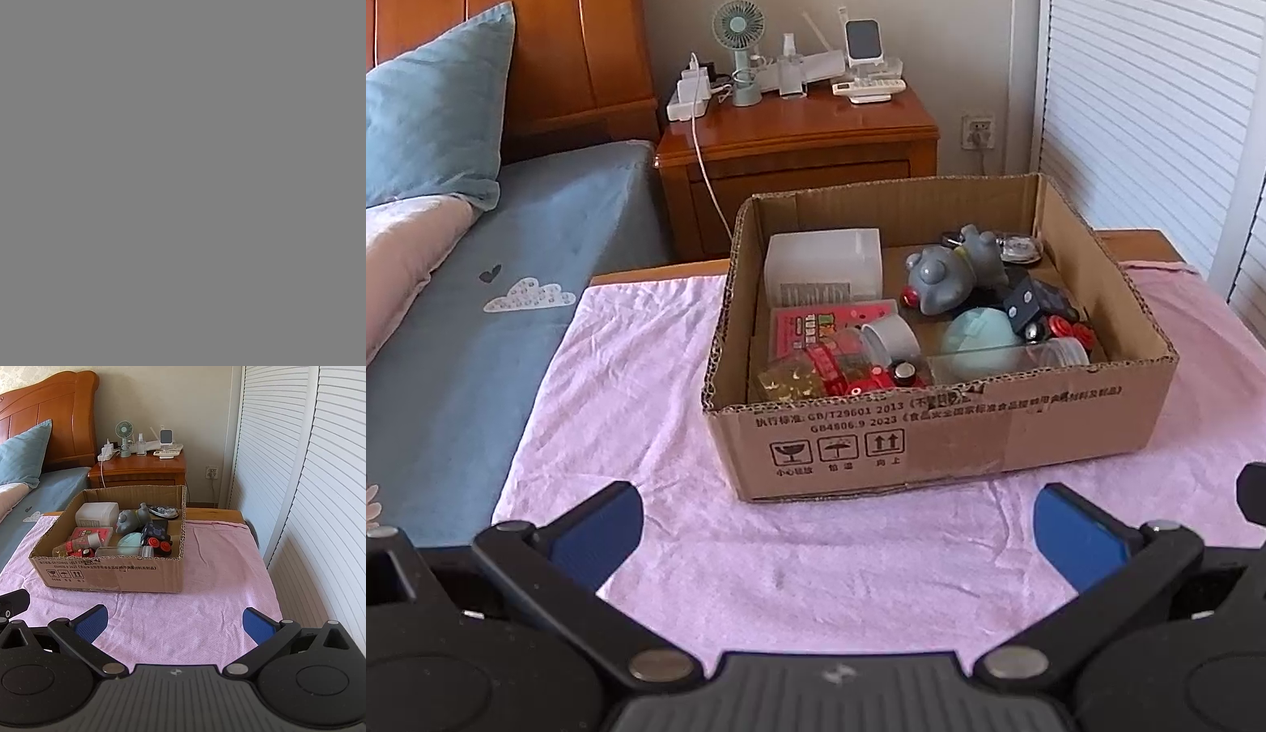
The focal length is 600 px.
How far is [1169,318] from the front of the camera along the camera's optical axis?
415 mm

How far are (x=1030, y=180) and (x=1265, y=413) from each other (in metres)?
0.27

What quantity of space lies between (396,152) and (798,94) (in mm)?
756

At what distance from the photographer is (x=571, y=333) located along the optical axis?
0.47m

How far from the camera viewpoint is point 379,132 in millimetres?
786

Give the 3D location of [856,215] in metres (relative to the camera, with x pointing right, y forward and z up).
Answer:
(0.032, 0.480, 0.122)

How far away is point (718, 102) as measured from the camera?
3.579ft

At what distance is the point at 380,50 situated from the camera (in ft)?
2.96

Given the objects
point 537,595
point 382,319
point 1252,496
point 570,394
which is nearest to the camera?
point 537,595

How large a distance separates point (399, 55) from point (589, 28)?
0.46 metres

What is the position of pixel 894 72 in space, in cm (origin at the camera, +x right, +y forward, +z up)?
(15.1, 108.2, 57.7)

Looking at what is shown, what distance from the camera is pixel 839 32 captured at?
114.1cm

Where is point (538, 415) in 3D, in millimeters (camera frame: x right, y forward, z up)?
(-201, 404, -37)

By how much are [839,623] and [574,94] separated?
1082mm

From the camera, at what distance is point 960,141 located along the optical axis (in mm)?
1337

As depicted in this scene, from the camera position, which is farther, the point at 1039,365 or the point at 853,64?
the point at 853,64

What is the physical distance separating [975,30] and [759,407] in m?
1.22

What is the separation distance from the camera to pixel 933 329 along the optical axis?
0.41 meters

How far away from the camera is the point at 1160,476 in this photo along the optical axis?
313 millimetres

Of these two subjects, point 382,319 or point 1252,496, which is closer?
point 1252,496

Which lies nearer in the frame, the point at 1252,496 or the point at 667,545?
the point at 1252,496

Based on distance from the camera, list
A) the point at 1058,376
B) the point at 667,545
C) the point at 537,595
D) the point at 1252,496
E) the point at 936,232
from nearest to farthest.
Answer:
the point at 537,595
the point at 1252,496
the point at 1058,376
the point at 667,545
the point at 936,232

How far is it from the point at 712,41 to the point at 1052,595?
1209mm
